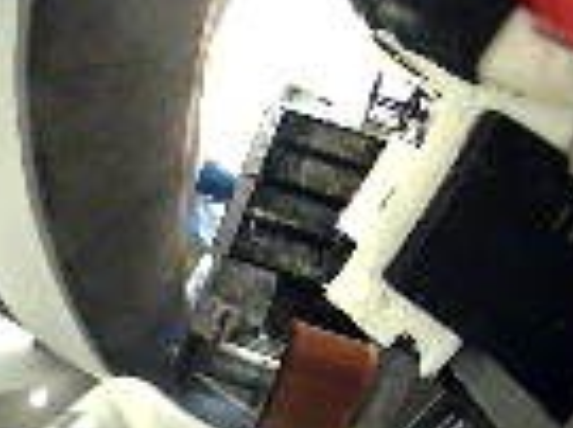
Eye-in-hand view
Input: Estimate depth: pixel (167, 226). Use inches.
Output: 120.7
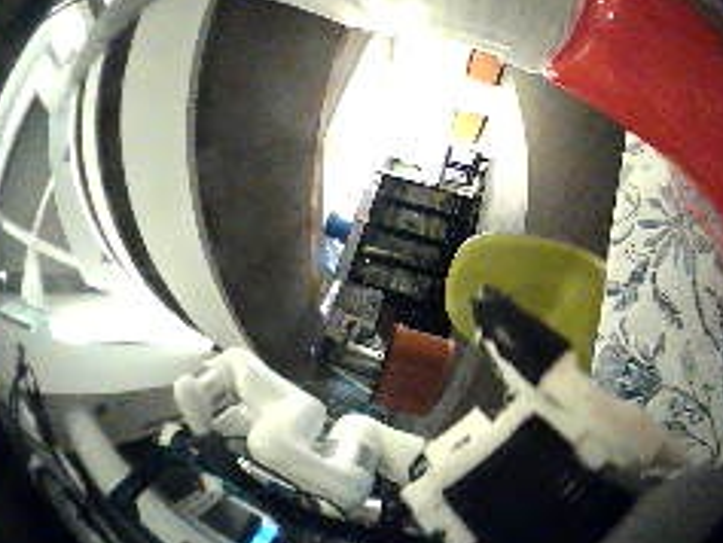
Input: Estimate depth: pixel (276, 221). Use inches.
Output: 95.1
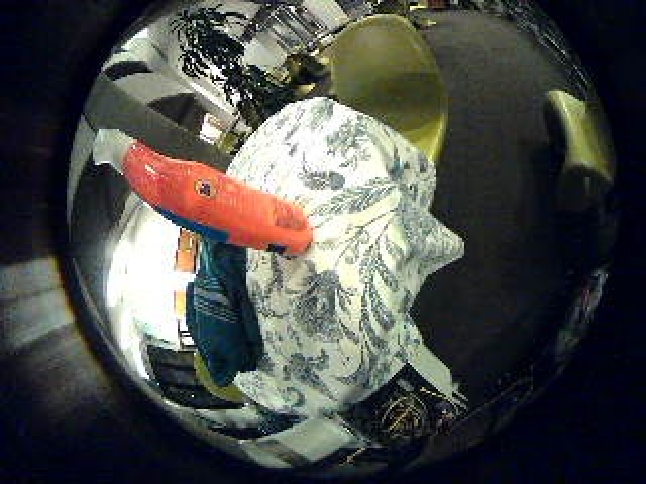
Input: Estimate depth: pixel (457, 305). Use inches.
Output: 23.0
